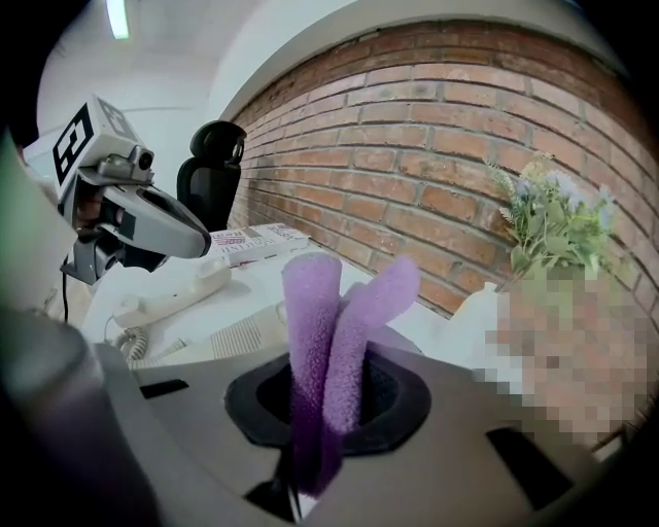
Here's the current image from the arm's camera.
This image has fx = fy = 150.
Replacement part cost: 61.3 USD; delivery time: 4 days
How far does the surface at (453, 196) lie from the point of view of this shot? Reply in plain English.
From where the picture was taken, the surface at (453, 196) is about 0.231m away.
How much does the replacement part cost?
61.3 USD
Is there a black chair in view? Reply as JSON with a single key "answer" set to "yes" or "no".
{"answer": "yes"}
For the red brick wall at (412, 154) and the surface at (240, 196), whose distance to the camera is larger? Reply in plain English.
Comparing the surface at (240, 196) and the red brick wall at (412, 154), the more distant object is the surface at (240, 196).
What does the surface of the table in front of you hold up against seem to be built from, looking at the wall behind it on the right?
The wall seems to be made of bricks with mortar between them.
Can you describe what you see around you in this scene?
Two purple, soft-looking gripper fingers point towards a white table with a corded telephone and a book or box on it. Another gripper-like device with a black-and-white marker is on the left, with a black chair behind it. A curved-looking brick wall runs along the right, with a bunch of greenery and pale flowers in front of it.
